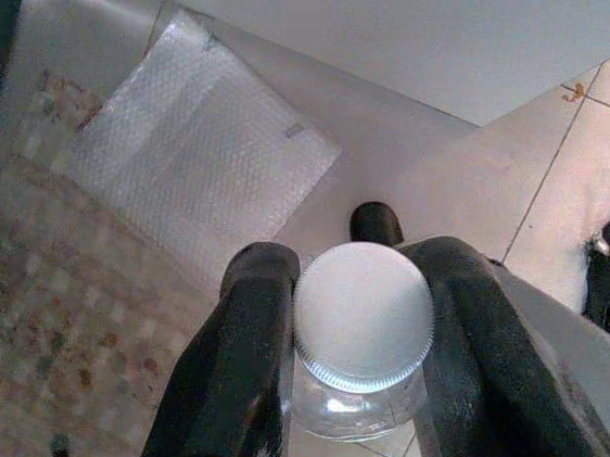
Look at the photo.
more distant of pixel 319,308 / pixel 104,280 - Pixel 104,280
pixel 163,204 z distance from camera - 0.65 m
how much farther pixel 93,394 is than pixel 375,119 - 0.10 m
pixel 239,153–pixel 104,280 distance - 0.29 m
pixel 239,153 distance from lens - 0.63 m
depth of pixel 356,208 - 0.61 m
